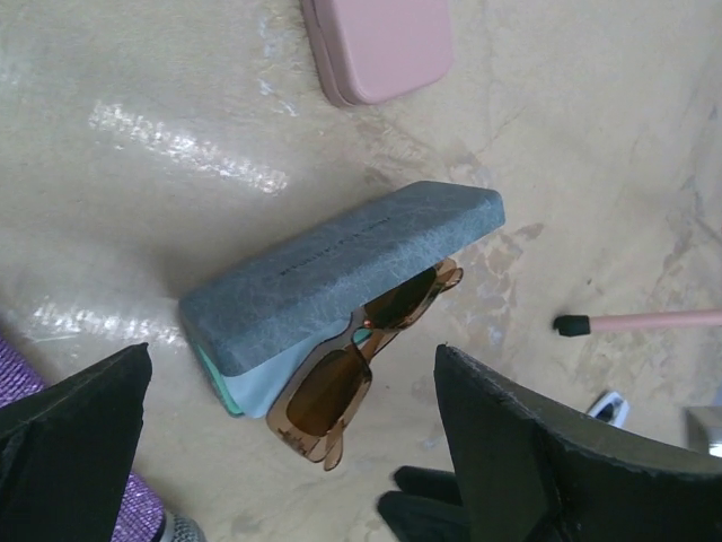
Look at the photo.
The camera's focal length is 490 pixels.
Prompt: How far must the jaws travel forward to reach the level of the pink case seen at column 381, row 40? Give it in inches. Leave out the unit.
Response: 7

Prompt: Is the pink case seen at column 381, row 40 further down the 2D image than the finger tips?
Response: no

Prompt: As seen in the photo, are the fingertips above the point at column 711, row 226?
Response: no

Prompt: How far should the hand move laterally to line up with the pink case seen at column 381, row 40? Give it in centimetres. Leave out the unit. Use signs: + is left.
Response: -4

